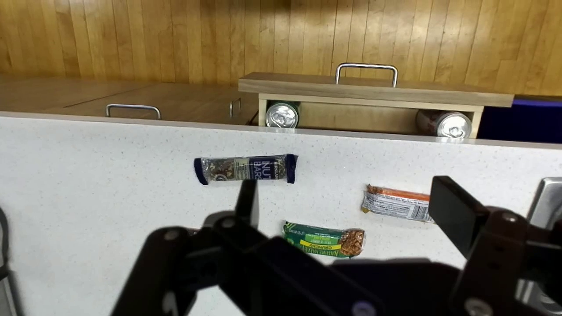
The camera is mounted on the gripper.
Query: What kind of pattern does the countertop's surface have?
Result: It is pale with fine speckles.
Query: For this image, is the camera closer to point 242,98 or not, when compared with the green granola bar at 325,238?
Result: No.
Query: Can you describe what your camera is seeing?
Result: Three wrapped snack bars lie on a pale countertop beneath my black gripper, with an open drawer holding two cans beyond the counter's edge and a wooden floor behind.
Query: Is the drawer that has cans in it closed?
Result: No, that drawer is open.
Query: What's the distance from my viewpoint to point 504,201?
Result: Maybe 19.6 in.
